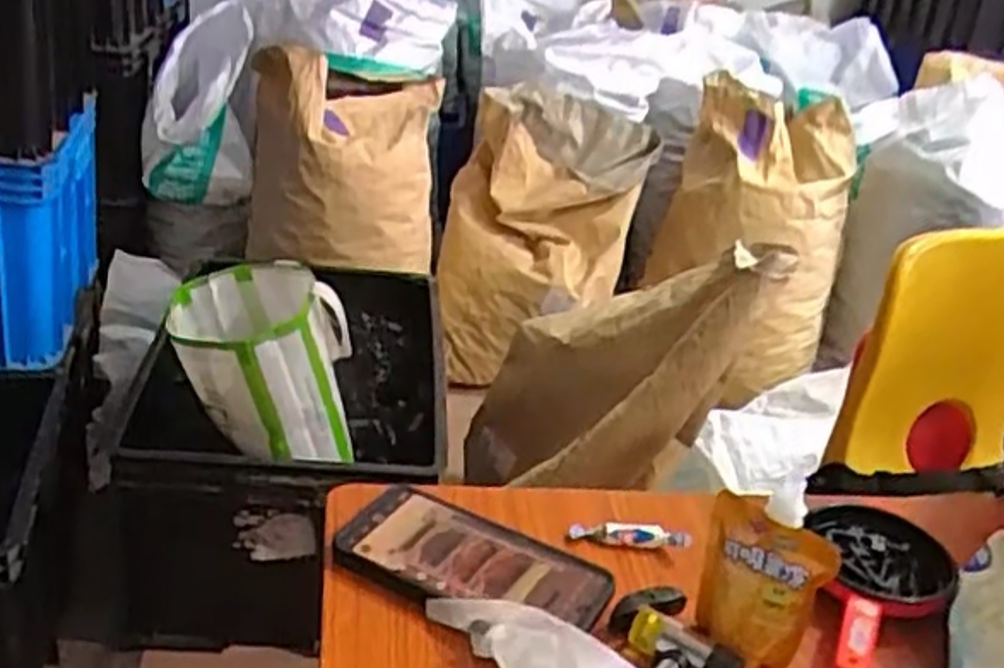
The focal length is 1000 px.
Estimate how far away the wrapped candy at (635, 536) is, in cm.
64.8
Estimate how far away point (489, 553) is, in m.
0.597
